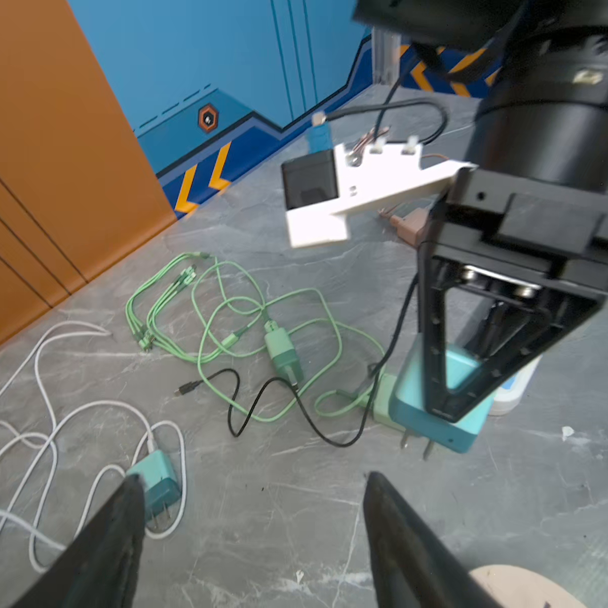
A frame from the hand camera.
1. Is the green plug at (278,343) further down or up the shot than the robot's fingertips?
up
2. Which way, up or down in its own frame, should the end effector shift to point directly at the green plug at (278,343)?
down
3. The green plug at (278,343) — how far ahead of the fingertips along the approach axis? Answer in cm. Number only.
24.2
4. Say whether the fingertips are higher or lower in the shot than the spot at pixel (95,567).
higher
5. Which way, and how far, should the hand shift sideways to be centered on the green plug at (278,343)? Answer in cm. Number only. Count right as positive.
+2.3
